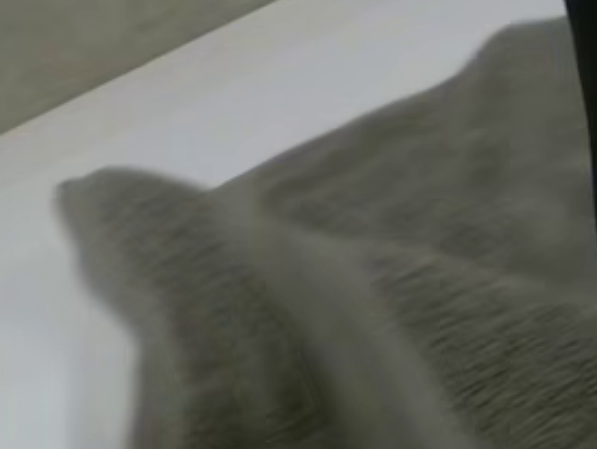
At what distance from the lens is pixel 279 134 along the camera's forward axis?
0.54m

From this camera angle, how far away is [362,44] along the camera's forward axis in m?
0.61

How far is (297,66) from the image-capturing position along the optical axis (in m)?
0.61

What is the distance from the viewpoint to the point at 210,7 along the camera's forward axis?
0.74 m

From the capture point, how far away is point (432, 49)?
56.5cm

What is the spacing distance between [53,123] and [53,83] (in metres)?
0.05

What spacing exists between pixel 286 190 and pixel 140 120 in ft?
0.71

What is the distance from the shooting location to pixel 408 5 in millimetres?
631

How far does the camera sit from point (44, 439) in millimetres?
349

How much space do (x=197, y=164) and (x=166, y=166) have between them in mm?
23

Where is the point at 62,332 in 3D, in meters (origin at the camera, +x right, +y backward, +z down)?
(-0.115, -0.413, 0.052)

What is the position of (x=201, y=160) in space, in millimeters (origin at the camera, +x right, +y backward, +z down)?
(-62, -542, -41)

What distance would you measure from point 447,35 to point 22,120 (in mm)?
382

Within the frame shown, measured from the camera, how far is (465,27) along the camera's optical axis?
0.57 meters

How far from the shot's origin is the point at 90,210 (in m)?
0.50

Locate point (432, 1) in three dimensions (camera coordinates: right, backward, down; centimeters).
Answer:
(9.8, -62.7, -16.4)
